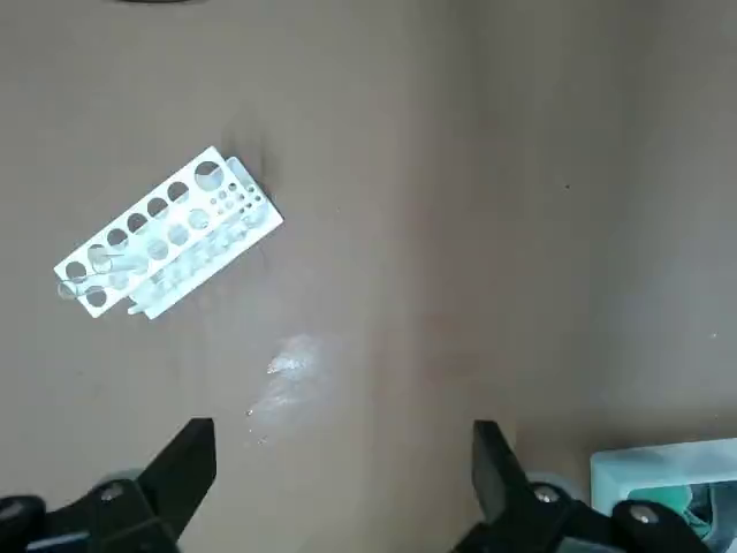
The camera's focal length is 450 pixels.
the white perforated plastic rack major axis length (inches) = 9.3
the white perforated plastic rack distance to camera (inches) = 18.5
